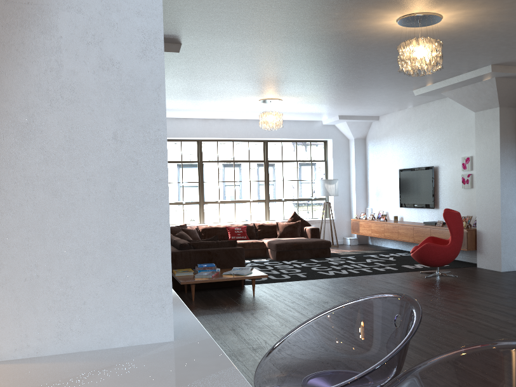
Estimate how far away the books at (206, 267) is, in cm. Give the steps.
Endpoints: (195, 269), (216, 267)
True size ≈ 29.0 cm
Size in pixels = sqrt((216 - 195)^2 + (269 - 267)^2) = 21 px
Focal length ≈ 560 px
Depth = focal length * true size / size in pixels = 560 * 29.0 / 21 = 773.3 cm
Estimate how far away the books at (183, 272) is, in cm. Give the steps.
Endpoints: (172, 272), (193, 271)
True size ≈ 28.3 cm
Size in pixels = sqrt((193 - 172)^2 + (272 - 271)^2) = 21 px
Depth = focal length * true size / size in pixels = 560 * 28.3 / 21 = 754.7 cm
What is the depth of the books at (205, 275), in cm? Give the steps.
Endpoints: (194, 276), (219, 272)
True size ≈ 32.3 cm
Size in pixels = sqrt((219 - 194)^2 + (276 - 272)^2) = 25 px
Depth = focal length * true size / size in pixels = 560 * 32.3 / 25 = 723.5 cm
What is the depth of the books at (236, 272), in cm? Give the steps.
Endpoints: (223, 273), (251, 271)
True size ≈ 37.9 cm
Size in pixels = sqrt((251 - 223)^2 + (273 - 271)^2) = 28 px
Depth = focal length * true size / size in pixels = 560 * 37.9 / 28 = 758.0 cm
